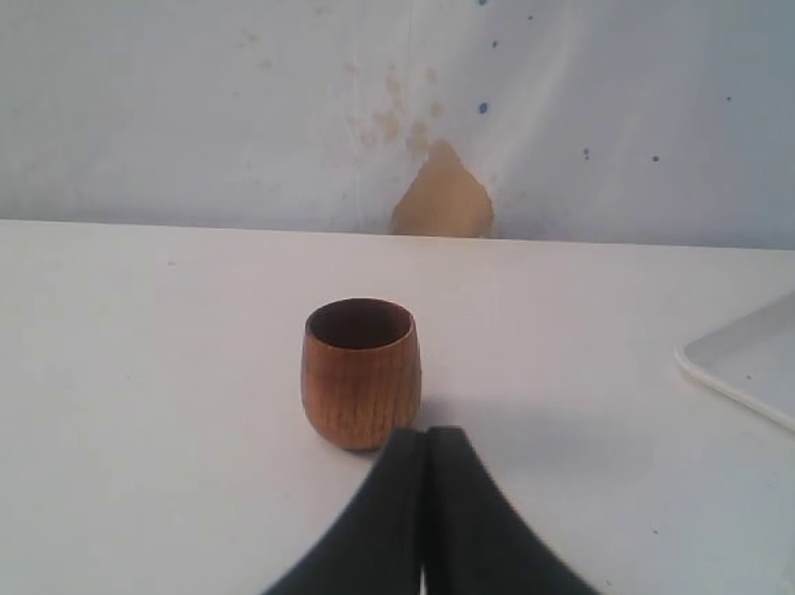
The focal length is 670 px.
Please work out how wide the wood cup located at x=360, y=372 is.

It measures about 0.071 m.

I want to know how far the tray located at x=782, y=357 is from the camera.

It's roughly 0.516 m from the lens.

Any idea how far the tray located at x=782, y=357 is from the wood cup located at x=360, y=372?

~0.339 m

